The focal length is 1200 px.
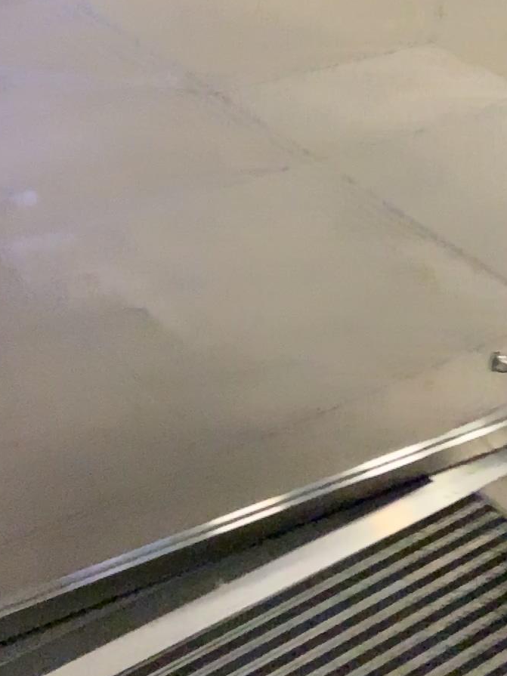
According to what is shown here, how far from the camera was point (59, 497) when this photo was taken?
2.03 metres

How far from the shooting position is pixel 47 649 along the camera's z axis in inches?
68.7

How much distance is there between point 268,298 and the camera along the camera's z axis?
2.57 meters

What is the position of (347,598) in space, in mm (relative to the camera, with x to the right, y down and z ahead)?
(147, 406, 1862)

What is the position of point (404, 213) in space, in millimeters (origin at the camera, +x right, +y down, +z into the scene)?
(368, -302, 2914)

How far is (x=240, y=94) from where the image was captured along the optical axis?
3.42 m

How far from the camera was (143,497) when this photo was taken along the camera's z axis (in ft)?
6.68

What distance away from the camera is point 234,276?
2639 mm

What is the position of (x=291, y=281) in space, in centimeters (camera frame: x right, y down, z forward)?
(8, -12, 264)

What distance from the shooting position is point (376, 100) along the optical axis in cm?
345

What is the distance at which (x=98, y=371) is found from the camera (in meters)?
2.32

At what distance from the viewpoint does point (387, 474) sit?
2087 mm
